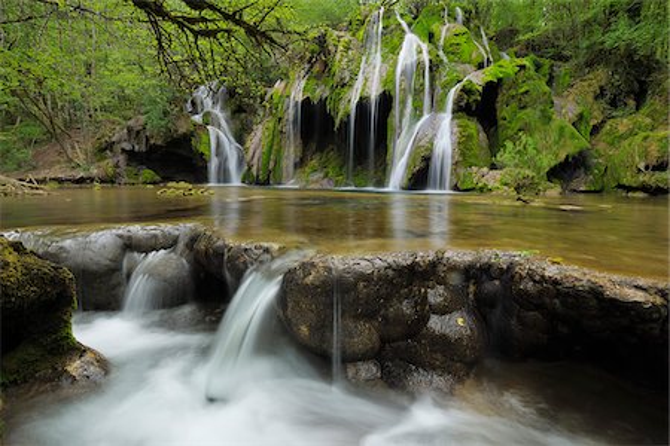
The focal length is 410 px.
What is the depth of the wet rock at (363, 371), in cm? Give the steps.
Endpoints: (345, 373), (381, 369)
Actual size: about 27.5 cm
Size in pixels = sqrt((381 - 345)^2 + (373 - 369)^2) = 36 px
Distance from the camera = focal length * actual size / size in pixels = 410 * 27.5 / 36 = 313.2 cm
